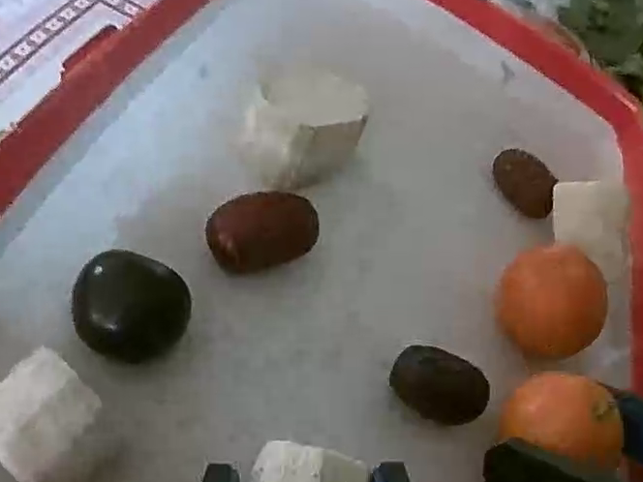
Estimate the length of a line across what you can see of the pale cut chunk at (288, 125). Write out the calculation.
Real size ~ 3.5 cm
Edge pixels: (246, 111), (355, 149)
Size in the image = sqrt((355 - 246)**2 + (149 - 111)**2) = 115 px
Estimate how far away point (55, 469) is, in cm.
10.5
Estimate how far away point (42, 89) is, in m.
0.170
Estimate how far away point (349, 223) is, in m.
0.182
